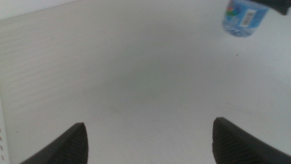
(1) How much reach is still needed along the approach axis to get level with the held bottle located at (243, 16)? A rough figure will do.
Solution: 28 cm
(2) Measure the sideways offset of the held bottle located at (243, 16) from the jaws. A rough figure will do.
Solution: 17 cm right
